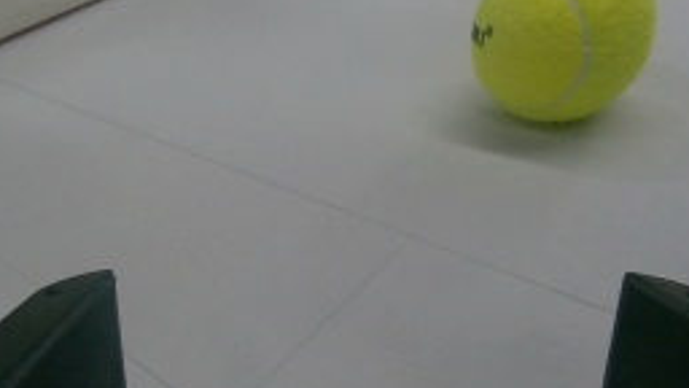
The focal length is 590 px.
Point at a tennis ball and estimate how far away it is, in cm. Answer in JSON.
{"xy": [563, 14], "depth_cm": 20.0}
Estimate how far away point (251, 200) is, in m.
0.230
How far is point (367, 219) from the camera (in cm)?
21.2
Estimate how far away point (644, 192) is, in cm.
20.3
